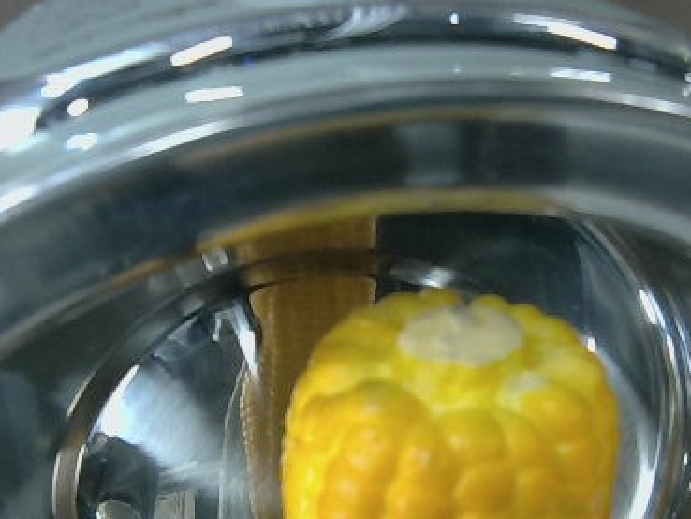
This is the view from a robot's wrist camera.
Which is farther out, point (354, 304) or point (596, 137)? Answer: point (354, 304)
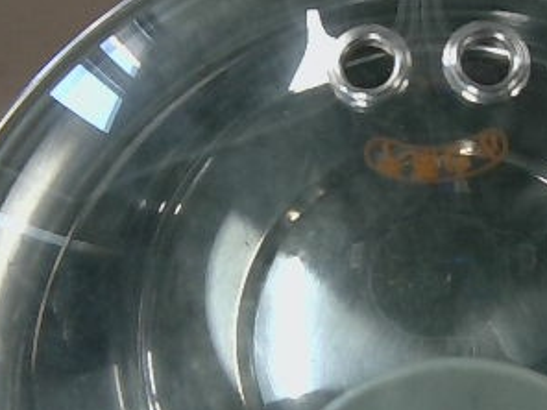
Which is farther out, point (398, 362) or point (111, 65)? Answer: point (398, 362)
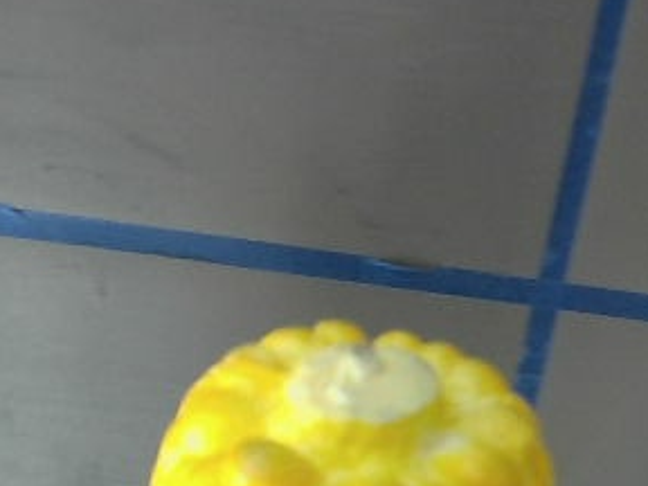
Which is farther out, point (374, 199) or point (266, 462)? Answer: point (374, 199)
